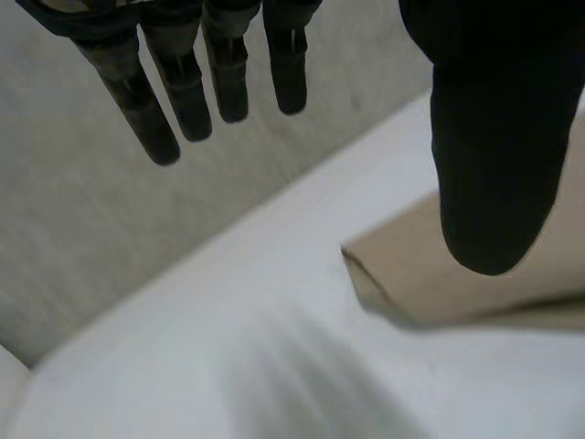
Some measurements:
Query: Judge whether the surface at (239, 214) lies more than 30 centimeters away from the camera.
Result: Yes.
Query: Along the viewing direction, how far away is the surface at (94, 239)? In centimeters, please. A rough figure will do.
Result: 61 centimeters.
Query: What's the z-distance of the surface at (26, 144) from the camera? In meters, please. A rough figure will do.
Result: 0.55 meters.
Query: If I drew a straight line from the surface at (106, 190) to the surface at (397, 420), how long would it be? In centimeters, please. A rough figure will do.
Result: 57 centimeters.
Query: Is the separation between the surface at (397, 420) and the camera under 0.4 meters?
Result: Yes.
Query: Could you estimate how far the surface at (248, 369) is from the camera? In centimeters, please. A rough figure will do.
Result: 35 centimeters.
